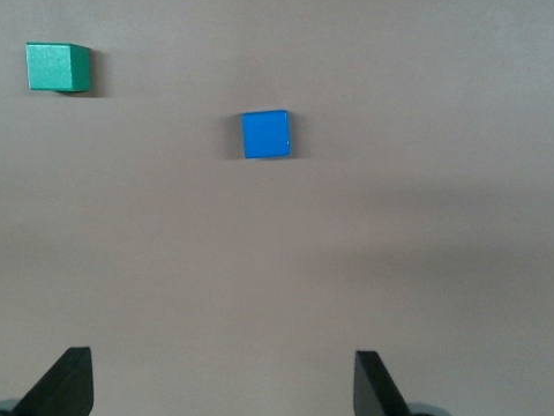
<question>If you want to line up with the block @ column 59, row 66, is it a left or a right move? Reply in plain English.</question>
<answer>It's left for the block @ column 59, row 66.</answer>
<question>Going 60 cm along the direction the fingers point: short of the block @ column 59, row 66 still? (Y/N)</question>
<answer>N</answer>
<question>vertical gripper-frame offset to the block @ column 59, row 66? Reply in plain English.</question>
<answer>Just 16.3 cm up.</answer>
